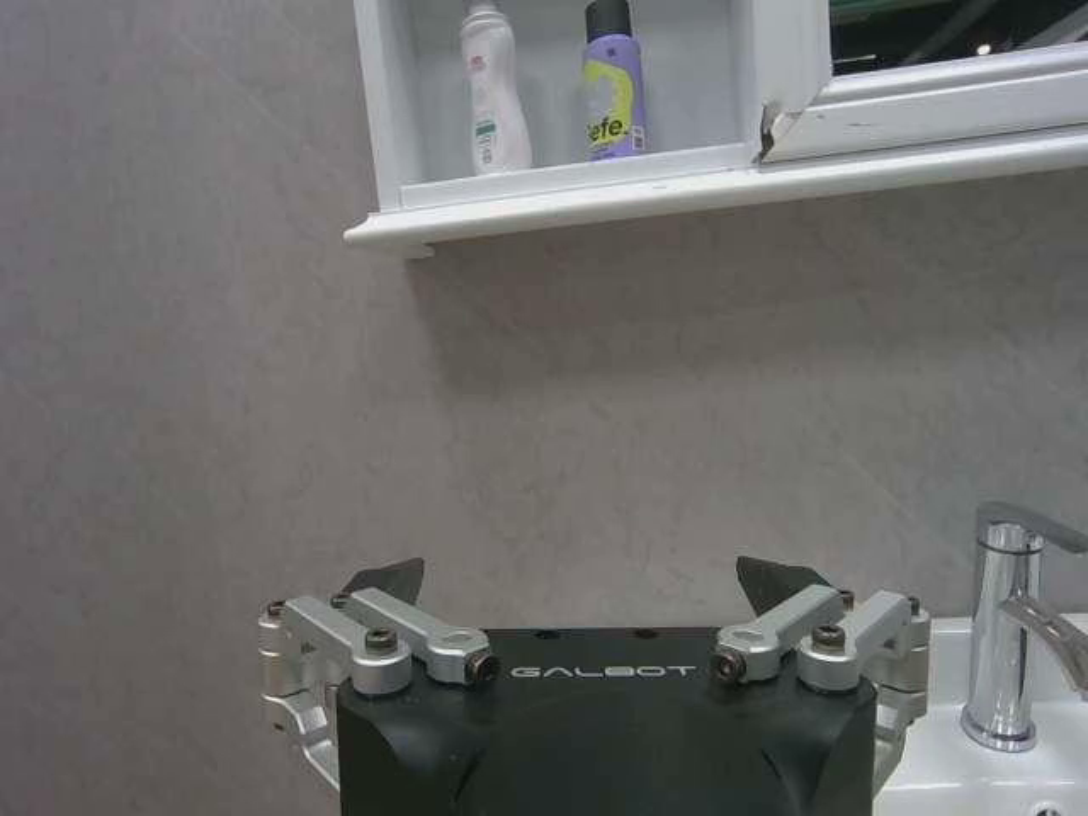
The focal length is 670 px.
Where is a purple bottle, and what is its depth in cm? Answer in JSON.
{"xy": [609, 80], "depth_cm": 48.9}
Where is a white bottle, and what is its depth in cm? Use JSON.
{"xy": [488, 90], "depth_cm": 49.9}
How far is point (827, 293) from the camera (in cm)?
56.2
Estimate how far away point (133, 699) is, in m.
0.710
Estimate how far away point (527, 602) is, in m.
0.637
